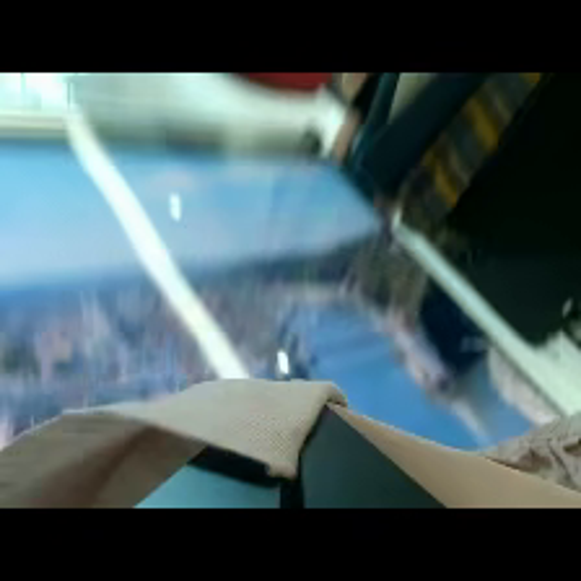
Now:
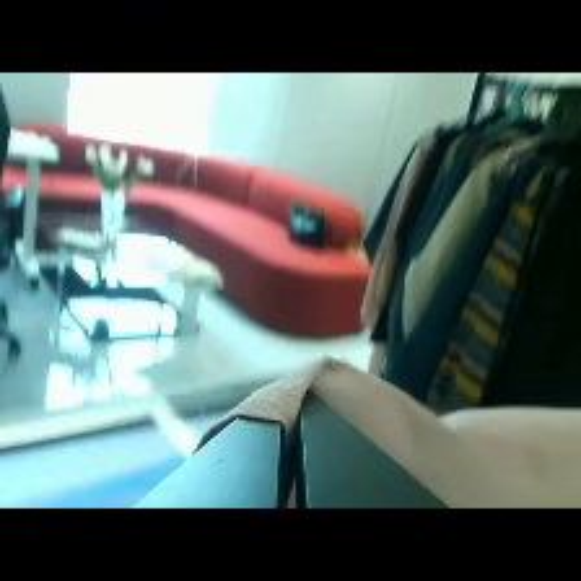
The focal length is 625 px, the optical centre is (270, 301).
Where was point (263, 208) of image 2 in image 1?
out of view
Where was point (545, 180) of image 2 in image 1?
out of view
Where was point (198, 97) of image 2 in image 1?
out of view
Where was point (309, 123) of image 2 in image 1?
out of view
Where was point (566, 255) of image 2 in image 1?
out of view
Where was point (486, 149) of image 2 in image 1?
out of view
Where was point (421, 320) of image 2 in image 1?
[413, 111]
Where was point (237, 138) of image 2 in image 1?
out of view
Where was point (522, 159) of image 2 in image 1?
out of view
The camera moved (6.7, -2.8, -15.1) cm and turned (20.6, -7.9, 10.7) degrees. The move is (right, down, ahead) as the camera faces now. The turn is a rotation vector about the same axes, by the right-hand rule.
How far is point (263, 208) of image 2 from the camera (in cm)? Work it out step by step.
Same point in image 1: out of view, so can't triangulate
Depth by eye ≈ 336.3 cm
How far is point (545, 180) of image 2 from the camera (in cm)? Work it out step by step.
Same point in image 1: out of view, so can't triangulate
Depth by eye ≈ 104.0 cm
